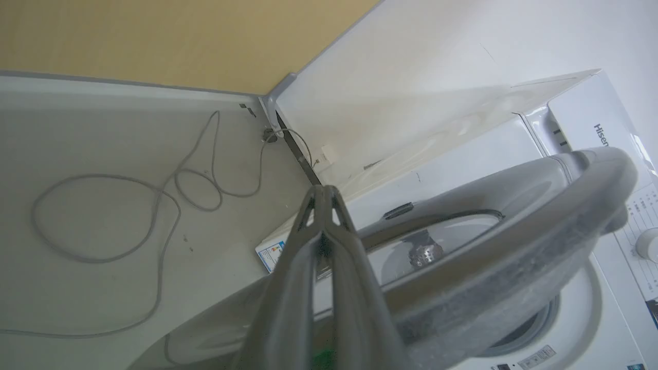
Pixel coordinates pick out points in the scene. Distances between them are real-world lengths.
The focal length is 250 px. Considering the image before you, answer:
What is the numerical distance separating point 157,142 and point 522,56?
113.2cm

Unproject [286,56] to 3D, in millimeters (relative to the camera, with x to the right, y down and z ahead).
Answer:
(-136, -406, 837)

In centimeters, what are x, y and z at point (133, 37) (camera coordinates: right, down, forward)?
(-41.1, -29.8, 51.7)

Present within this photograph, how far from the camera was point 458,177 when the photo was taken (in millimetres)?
478

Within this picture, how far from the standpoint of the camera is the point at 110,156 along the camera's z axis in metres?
0.595

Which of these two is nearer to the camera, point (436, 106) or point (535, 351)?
point (535, 351)

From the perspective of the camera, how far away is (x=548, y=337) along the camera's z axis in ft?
1.572

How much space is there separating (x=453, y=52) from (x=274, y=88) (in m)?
0.670

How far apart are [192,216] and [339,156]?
65.0 centimetres

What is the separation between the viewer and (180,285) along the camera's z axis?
1.904 feet

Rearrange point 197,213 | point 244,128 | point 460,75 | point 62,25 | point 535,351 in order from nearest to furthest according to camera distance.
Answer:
point 62,25, point 535,351, point 197,213, point 460,75, point 244,128

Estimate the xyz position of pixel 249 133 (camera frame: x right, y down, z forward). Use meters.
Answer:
(-0.320, -0.180, 1.032)

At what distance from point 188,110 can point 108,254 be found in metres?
0.521

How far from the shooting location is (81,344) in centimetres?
40.9

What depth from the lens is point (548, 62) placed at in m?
0.736

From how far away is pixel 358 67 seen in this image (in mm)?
1008

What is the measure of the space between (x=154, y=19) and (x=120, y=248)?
19.13 inches

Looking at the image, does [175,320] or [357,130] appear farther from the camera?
[357,130]

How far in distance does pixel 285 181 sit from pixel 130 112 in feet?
1.848

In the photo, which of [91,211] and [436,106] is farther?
[436,106]

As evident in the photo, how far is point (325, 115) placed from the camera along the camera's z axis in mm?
1123

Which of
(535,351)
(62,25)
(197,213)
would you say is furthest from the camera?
(197,213)

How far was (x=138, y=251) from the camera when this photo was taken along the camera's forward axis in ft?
1.797
